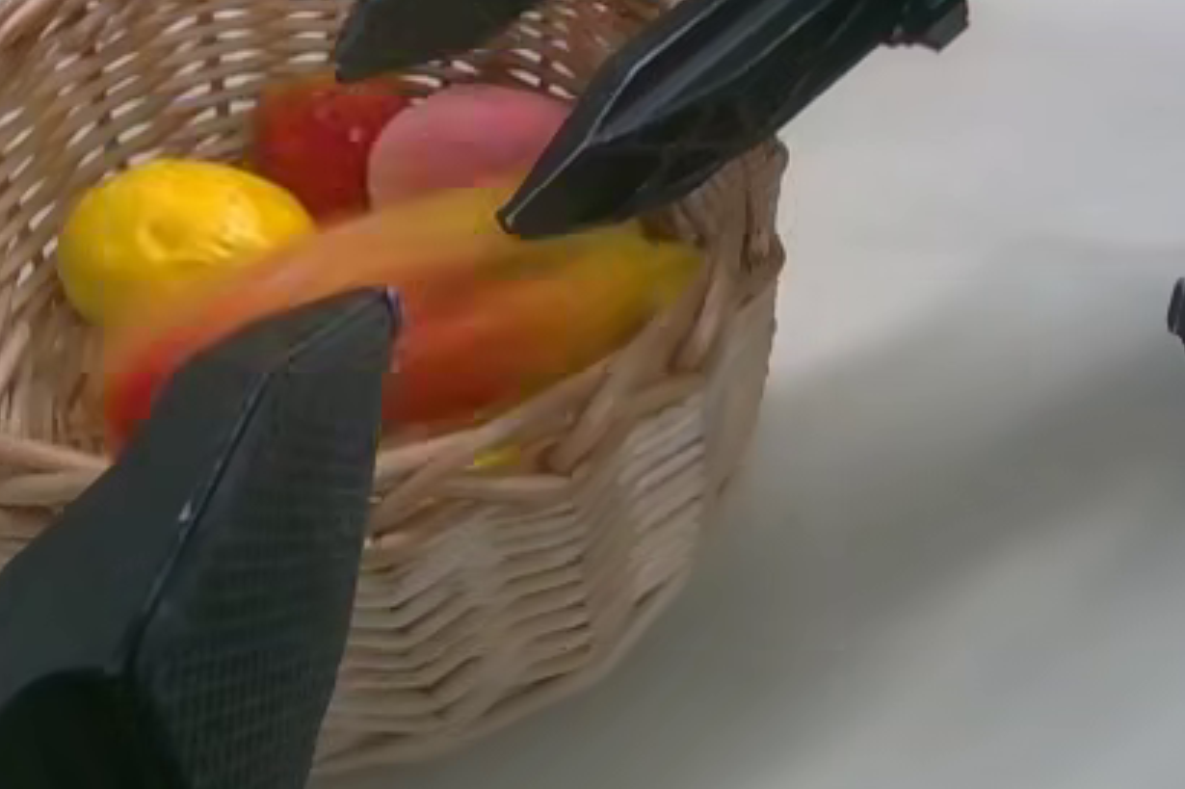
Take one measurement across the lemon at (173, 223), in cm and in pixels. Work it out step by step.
True size: about 5.3 cm
Endpoints: (62, 281), (262, 178)
Size in the image = sqrt((262 - 62)^2 + (281 - 178)^2) = 225 px
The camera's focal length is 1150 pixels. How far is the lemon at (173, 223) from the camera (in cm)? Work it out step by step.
Depth = focal length * true size / size in the image = 1150 * 5.3 / 225 = 27.1 cm
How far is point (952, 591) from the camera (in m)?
0.27
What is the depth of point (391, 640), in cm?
19.5
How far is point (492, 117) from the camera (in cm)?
29.5
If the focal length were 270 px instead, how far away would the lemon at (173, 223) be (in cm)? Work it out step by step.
Depth = focal length * true size / size in the image = 270 * 5.3 / 225 = 6.4 cm
